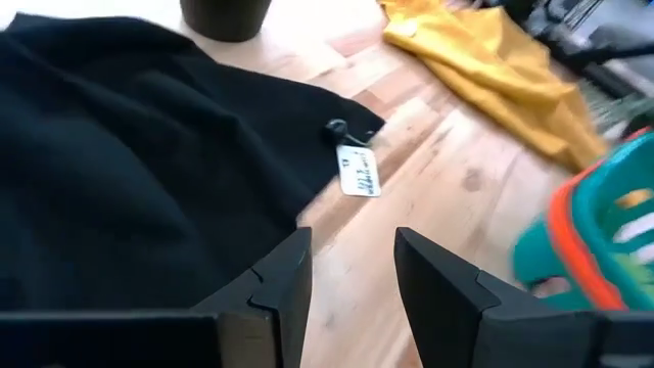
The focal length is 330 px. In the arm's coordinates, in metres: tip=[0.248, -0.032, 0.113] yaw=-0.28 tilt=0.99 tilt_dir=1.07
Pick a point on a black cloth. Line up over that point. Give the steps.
Black cloth: at (123, 153)
Going straight down, the gripper lands at: (279, 327)
Gap right in the image ≈ -0.114 m
Gap up in the image ≈ 0.087 m
Image right, in the arm's axes = (cos(yaw), sin(yaw)) = (cos(-0.28), sin(-0.28)) = (0.961, -0.276)
Image up, in the arm's axes = (-sin(yaw), cos(yaw)) = (0.276, 0.961)
Move = gap right × image right + gap up × image up = -0.114 × (0.961, -0.276) + 0.087 × (0.276, 0.961) = (-0.086, 0.115) m
Goal = tip + move = (0.248, -0.032) + (-0.086, 0.115) = (0.162, 0.083) m
Distance to move = √((-0.086)² + 0.115²) = 0.144 m
Lined up to begin with (within 0.02 m)? 0.144 ≥ 0.02, so no
